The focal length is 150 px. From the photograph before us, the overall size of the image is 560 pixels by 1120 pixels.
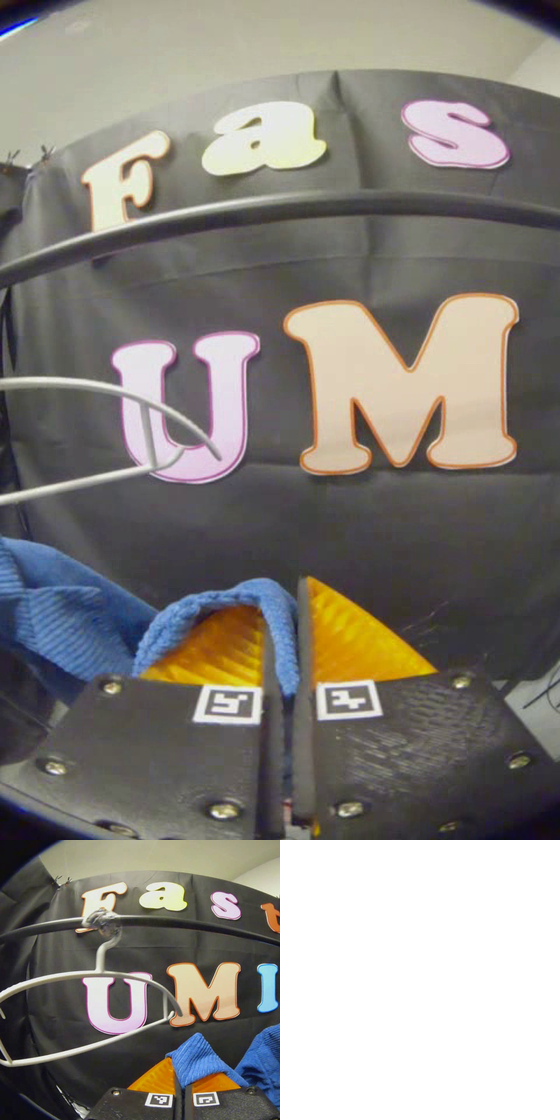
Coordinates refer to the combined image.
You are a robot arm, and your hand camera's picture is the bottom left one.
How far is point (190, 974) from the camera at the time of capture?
0.584 metres

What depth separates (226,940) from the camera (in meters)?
0.590

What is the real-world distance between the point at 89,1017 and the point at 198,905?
0.814 m

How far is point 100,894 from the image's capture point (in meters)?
0.691

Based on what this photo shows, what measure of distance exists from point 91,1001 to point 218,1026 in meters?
0.565

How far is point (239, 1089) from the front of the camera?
0.048 metres

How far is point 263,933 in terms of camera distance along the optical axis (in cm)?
55.0

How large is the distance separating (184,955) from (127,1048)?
1.690ft

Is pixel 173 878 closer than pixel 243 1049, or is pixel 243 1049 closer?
pixel 243 1049

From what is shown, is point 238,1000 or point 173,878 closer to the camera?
point 238,1000

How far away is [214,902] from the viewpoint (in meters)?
0.635

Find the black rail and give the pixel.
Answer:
(164,922)

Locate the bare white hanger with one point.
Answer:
(71,1012)

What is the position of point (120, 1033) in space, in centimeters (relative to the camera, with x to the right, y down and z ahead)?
(-9.5, 24.7, 58.4)

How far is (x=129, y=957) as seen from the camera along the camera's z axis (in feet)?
2.088

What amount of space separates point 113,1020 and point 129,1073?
11.56 inches

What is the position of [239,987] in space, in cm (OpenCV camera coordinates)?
(43.8, 3.2, 55.0)

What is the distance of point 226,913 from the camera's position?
2.020 feet

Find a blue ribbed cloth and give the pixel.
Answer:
(274,1053)
